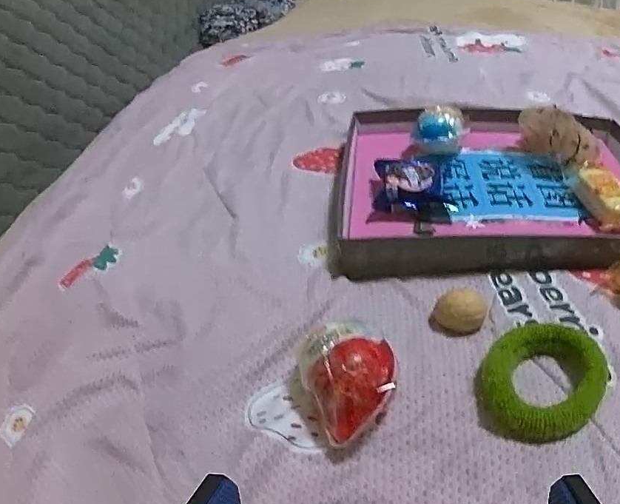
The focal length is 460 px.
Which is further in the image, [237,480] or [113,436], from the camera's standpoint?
[113,436]

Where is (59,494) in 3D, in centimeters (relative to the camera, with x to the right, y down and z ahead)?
(-16.5, 13.5, 22.6)

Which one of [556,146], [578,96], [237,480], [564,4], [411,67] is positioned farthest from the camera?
[564,4]

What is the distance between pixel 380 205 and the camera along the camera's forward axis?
385 mm

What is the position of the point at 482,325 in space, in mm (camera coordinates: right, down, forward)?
(114, 47, 286)

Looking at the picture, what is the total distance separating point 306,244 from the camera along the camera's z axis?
378mm

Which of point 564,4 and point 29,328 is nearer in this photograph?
point 29,328

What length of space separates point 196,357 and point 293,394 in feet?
0.26

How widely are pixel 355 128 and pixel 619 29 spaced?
107.1 centimetres

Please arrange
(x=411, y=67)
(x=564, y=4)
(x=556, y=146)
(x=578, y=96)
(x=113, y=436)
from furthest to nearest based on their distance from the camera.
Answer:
(x=564, y=4) → (x=411, y=67) → (x=578, y=96) → (x=556, y=146) → (x=113, y=436)

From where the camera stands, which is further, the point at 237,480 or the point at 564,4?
the point at 564,4

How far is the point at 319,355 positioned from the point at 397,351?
0.223 ft

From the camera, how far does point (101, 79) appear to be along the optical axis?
31.49 inches

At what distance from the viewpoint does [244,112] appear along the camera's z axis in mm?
609

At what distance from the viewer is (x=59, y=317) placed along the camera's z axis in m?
0.35

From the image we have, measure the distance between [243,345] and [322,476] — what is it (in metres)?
0.11

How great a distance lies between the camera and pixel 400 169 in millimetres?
401

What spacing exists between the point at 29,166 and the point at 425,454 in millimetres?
695

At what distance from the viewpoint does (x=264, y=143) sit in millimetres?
529

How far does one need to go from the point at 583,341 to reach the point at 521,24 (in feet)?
3.35

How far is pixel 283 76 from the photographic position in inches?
27.29

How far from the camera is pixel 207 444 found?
24.2 cm

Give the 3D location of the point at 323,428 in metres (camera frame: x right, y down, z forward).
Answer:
(0.006, 0.096, 0.237)
